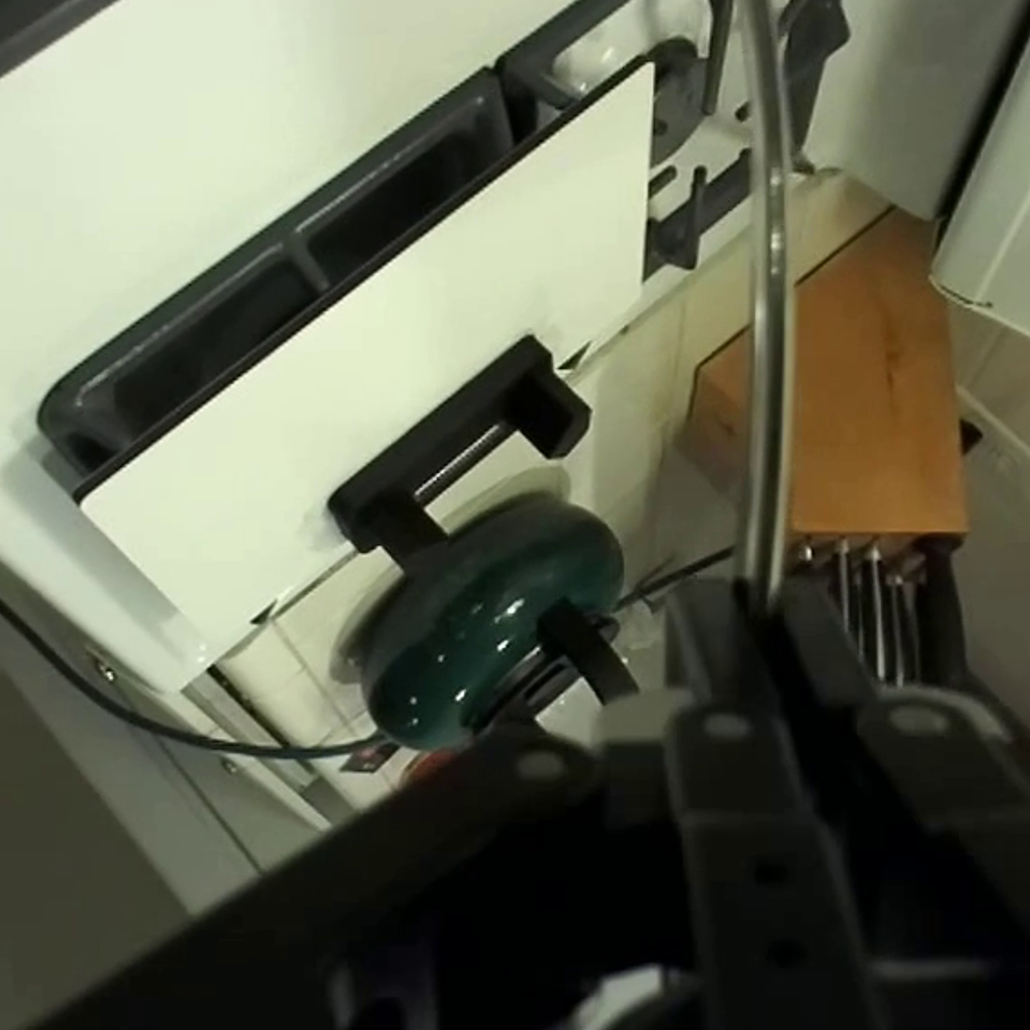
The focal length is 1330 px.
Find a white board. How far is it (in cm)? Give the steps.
Position in the image: (399, 359)
Endpoints: (150, 579), (647, 190)
Span in pixels = √((647 − 150)² + (579 − 190)²) = 631 px
Real span ≈ 30.7 cm
Distance from the camera = focal length × real span ÷ span in pixels = 1330 × 30.7 ÷ 631 = 64.7 cm
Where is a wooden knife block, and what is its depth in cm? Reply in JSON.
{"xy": [874, 377], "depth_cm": 97.6}
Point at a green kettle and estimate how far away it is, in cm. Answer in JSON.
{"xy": [481, 615], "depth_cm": 89.8}
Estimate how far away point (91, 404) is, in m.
0.516
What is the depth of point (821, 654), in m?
0.144
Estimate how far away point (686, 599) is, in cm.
16.3
